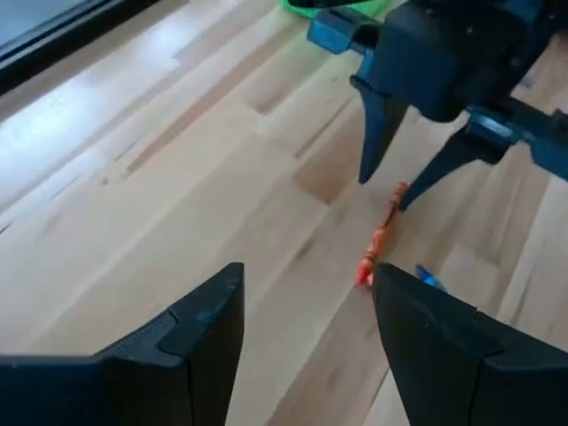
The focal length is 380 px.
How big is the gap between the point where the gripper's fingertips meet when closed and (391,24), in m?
0.126

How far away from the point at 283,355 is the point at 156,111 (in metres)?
0.219

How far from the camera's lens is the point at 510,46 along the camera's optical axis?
166 millimetres

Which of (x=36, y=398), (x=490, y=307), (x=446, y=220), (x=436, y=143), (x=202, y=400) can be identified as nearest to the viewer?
(x=36, y=398)

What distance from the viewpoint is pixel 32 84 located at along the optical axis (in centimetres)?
32.2

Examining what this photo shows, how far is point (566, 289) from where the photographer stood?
267 mm

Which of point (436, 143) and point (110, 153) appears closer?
point (110, 153)

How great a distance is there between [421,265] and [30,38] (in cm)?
37.5

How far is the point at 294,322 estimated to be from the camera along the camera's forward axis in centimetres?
23.8

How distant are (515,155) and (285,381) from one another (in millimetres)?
269

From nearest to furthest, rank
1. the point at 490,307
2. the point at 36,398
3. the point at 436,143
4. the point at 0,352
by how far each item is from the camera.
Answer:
the point at 36,398 < the point at 0,352 < the point at 490,307 < the point at 436,143

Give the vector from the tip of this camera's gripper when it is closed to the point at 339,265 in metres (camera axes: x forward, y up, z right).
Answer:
(0.152, -0.016, 0.029)

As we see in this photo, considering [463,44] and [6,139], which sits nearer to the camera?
[463,44]

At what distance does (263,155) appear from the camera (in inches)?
11.98

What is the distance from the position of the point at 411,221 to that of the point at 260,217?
111 mm

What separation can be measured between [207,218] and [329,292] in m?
0.099

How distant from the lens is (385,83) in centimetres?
18.5

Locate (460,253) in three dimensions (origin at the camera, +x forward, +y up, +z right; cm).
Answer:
(27.5, -2.9, 12.6)

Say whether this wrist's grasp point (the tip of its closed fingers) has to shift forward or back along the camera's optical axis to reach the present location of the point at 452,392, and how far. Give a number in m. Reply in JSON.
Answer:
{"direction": "back", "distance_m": 0.042}

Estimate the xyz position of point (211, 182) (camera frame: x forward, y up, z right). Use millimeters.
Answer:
(287, 23, -55)

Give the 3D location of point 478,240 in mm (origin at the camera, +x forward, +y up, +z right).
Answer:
(281, -20, 143)

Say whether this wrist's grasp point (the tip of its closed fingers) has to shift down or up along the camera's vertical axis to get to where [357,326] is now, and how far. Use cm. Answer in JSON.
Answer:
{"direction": "down", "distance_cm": 5.1}

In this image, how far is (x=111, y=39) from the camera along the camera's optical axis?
361 millimetres

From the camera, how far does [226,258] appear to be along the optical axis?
25.7 centimetres

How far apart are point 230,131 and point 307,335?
17.3 cm

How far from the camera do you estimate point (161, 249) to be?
256 mm
